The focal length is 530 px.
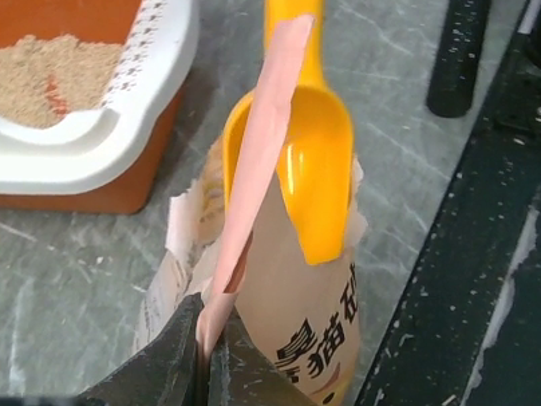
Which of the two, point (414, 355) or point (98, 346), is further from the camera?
point (98, 346)

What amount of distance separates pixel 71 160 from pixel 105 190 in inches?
2.42

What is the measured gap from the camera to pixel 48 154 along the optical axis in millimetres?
384

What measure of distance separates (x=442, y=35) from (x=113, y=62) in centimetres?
34.6

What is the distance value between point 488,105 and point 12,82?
515mm

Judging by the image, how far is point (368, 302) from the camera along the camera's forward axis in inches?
15.99

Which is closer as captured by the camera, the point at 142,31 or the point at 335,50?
the point at 142,31

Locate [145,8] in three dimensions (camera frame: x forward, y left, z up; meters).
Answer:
(0.476, 0.113, 0.173)

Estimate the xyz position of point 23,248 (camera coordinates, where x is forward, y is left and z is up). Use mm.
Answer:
(492, 241, -44)

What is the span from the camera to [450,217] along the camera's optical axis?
432mm

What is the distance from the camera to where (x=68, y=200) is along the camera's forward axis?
46.0cm

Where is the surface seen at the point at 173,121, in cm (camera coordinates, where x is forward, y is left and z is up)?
(53.7, 9.9, 8.2)

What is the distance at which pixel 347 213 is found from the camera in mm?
239

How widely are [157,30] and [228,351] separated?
15.92 inches

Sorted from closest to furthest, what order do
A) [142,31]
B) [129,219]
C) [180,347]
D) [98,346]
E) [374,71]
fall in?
[180,347] < [98,346] < [142,31] < [129,219] < [374,71]

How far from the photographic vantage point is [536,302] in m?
0.380

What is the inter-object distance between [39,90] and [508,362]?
0.542m

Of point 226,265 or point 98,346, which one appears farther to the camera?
point 98,346

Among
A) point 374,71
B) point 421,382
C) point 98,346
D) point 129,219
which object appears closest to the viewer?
point 421,382

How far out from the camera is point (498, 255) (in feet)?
1.336

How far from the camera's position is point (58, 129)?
0.385 m

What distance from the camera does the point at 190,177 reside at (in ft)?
1.647

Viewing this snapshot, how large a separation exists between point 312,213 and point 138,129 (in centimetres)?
20.3
